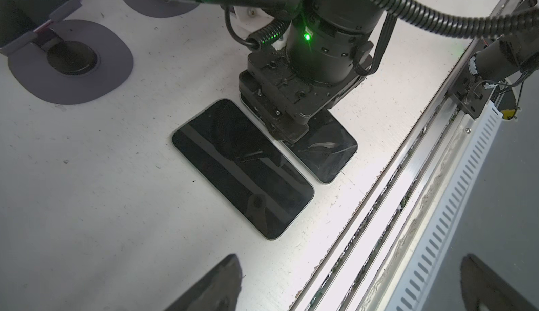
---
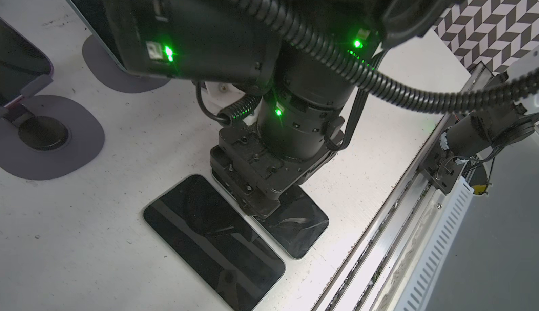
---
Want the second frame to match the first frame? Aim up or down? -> Down.
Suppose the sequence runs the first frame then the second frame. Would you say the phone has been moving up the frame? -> No.
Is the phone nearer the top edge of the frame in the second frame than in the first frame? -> No.
